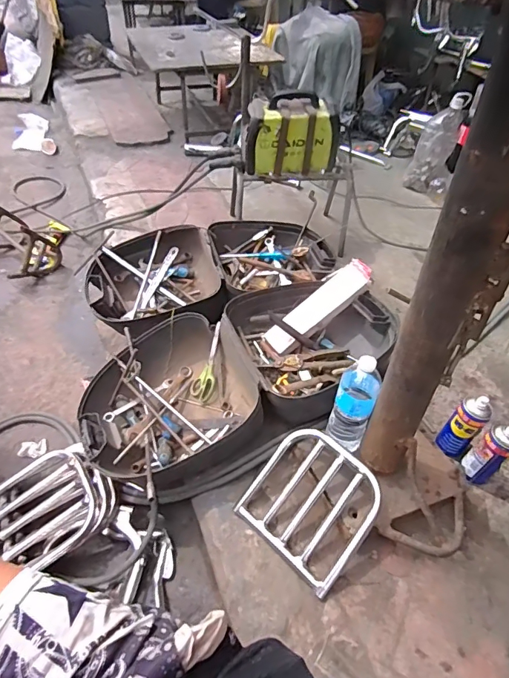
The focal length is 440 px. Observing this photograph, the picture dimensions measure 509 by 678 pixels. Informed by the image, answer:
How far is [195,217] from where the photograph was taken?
5.958ft

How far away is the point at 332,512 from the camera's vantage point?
0.87 m

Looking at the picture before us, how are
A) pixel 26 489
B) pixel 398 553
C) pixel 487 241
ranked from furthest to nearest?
pixel 26 489 → pixel 398 553 → pixel 487 241

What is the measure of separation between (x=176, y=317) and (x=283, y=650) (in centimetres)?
77.9

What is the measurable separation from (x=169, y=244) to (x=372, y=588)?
107.7cm

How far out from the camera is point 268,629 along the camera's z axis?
0.80m

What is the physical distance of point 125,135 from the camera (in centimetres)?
232.7

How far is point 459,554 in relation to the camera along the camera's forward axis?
2.933 feet

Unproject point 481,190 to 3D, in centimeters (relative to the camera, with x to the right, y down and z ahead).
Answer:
(26.5, -17.4, 51.6)

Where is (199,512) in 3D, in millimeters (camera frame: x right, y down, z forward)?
(-119, 379, 967)

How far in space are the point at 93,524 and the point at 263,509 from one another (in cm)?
36.5

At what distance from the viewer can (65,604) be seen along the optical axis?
0.47 metres

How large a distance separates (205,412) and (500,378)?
0.81 meters

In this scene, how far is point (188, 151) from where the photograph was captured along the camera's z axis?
2.22 meters

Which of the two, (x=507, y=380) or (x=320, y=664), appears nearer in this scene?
(x=320, y=664)

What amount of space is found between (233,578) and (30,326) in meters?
1.10

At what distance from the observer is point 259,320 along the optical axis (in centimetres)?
123.0

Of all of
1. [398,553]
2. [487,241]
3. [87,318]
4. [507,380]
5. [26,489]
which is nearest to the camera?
[487,241]

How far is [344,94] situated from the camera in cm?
240.5

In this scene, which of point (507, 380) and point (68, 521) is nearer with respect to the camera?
point (68, 521)

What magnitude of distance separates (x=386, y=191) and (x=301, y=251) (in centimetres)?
91.1

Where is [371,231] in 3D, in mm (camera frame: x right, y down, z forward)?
(465, -427, 1759)

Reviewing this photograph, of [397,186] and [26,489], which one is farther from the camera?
[397,186]
